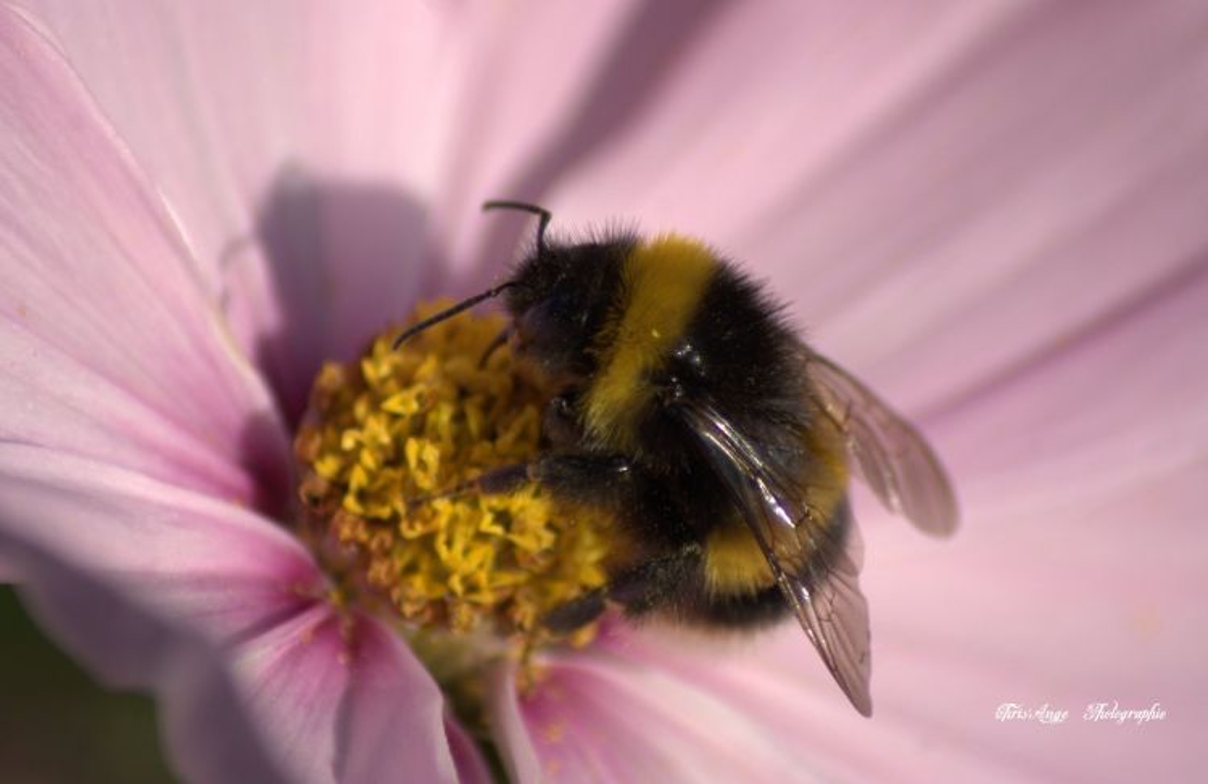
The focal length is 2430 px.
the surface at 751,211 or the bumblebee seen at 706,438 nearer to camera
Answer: The bumblebee seen at 706,438, by the look of it.
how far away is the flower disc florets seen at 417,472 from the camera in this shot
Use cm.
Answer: 7.5 cm.
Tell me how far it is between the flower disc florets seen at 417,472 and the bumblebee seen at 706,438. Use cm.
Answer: Around 1.1 cm.
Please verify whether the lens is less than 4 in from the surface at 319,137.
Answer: yes
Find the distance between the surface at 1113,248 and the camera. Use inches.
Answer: I'd estimate 3.4 in.
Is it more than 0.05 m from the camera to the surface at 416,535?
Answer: yes
